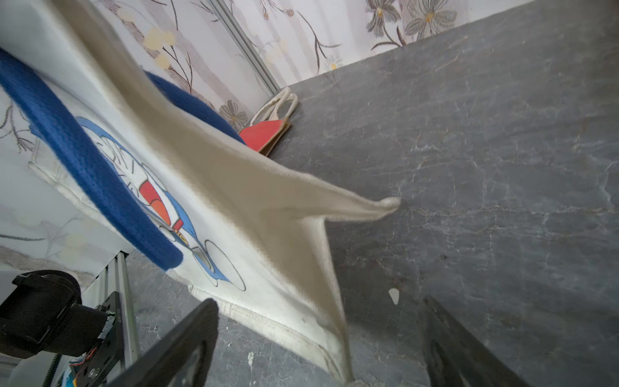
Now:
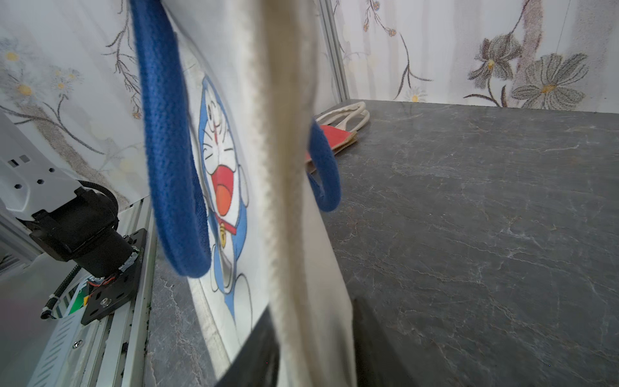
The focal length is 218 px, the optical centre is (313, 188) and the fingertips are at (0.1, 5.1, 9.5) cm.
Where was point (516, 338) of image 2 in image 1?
[429, 227]
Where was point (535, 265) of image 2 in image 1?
[436, 166]
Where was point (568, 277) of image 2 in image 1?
[459, 164]
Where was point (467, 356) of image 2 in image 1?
[398, 257]
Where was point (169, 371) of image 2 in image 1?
out of view
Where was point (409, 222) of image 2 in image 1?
[343, 175]
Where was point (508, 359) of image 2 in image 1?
[426, 245]
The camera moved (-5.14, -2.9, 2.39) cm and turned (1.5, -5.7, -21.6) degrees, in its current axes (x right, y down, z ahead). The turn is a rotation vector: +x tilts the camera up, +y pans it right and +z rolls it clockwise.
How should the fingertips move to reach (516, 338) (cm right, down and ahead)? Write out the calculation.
Match in image 1: (429, 227)
Lens distortion: small
Without the rotation = (429, 227) rotated by (-1.5, 5.7, 21.6) degrees = (433, 282)
Shift in x = 433 - 516 = -83 px
Pixels from centre = 433 - 313 = 120 px
Depth = (focal length * move right - pixels from centre * move ahead) / shift = (218 * (-5.14) - 120 * 2.39) / (-83) = (-1120.52 - 286.8) / (-83) = -1407.32 / (-83) = 17.0 cm
Right of the camera ~ 15.8 cm
Down from the camera ~ 11.0 cm
From the fingertips = (right, down, depth) - fingertips = (15.8, 11.0, 17.0) - (0.1, 5.1, 9.5) = (15.7, 5.9, 7.5) cm
Between the fingers? no
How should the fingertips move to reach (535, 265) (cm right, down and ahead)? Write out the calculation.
Match in image 1: (436, 166)
Lens distortion: small
Without the rotation = (436, 166) rotated by (-1.5, 5.7, 21.6) degrees = (464, 224)
Shift in x = 464 - 535 = -71 px
Pixels from centre = 464 - 313 = 151 px
Depth = (focal length * move right - pixels from centre * move ahead) / shift = (218 * (-5.14) - 151 * 2.39) / (-71) = (-1120.52 - 360.89) / (-71) = -1481.41 / (-71) = 20.9 cm
Right of the camera ~ 21.2 cm
Down from the camera ~ 7.0 cm
From the fingertips = (right, down, depth) - fingertips = (21.2, 7.0, 20.9) - (0.1, 5.1, 9.5) = (21.1, 1.9, 11.4) cm
Between the fingers? no
